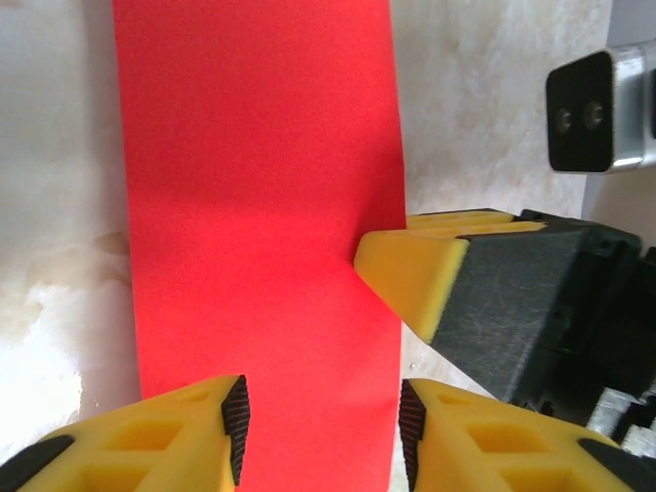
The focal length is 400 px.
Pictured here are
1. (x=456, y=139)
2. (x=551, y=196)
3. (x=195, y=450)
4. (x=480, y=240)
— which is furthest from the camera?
(x=551, y=196)

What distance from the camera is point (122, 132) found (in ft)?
0.40

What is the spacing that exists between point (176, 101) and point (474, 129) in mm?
234

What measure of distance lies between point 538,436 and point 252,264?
0.10 metres

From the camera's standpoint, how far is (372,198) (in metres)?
0.15

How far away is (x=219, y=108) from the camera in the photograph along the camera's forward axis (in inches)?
5.17

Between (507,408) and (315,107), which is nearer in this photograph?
(507,408)

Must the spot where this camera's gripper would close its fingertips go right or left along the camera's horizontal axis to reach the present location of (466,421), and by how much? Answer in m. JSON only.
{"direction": "right", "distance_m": 0.024}

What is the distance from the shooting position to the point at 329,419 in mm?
164

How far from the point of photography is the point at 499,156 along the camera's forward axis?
33.3 cm

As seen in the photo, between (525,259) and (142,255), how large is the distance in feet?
0.39

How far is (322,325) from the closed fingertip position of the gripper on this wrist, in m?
0.06

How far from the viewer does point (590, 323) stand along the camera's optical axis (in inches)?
5.14

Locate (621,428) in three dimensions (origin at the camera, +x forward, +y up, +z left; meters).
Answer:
(0.121, -0.054, -0.091)

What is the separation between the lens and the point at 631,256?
0.413ft

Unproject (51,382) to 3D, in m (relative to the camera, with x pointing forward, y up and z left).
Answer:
(0.126, -0.042, 0.085)

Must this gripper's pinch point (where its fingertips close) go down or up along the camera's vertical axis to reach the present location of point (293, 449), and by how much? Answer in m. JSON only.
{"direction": "down", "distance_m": 0.046}

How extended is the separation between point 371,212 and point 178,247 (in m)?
0.07

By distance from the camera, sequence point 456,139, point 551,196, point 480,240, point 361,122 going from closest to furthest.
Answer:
point 480,240, point 361,122, point 456,139, point 551,196

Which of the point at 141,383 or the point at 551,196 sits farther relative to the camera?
the point at 551,196

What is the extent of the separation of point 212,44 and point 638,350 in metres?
0.16

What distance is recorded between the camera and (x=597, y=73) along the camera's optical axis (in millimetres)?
139

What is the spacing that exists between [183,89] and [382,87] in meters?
0.07

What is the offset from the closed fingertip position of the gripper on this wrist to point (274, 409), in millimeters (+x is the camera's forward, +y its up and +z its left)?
(61, -27, 19)

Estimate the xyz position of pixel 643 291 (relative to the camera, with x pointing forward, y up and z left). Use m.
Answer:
(0.124, -0.013, -0.100)

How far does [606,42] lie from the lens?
49.8 centimetres

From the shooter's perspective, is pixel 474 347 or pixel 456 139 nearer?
pixel 474 347
